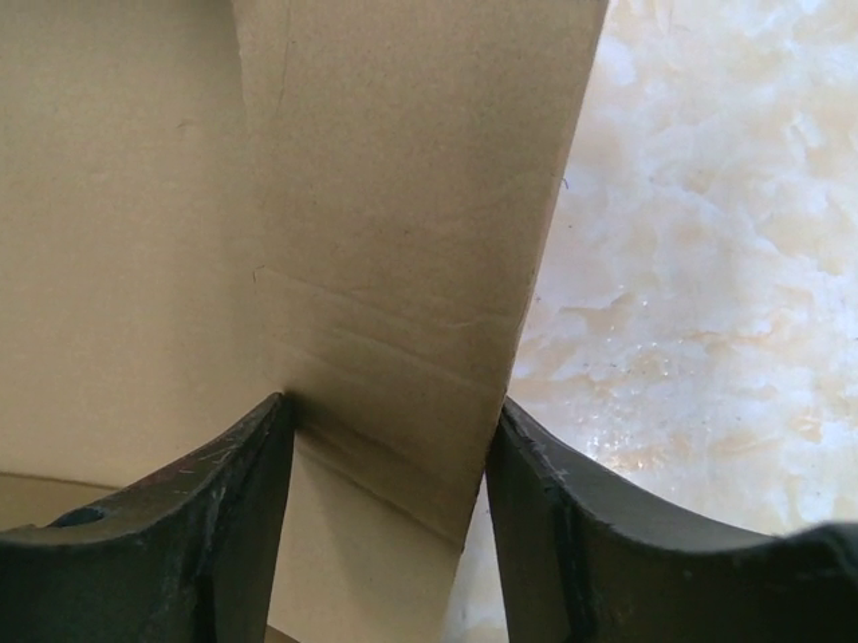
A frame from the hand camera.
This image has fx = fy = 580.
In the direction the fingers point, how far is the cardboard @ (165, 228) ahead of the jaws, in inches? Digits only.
1.8
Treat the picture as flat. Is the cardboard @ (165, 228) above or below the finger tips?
above
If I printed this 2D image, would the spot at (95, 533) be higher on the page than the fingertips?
no
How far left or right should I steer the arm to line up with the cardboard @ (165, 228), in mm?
left 64
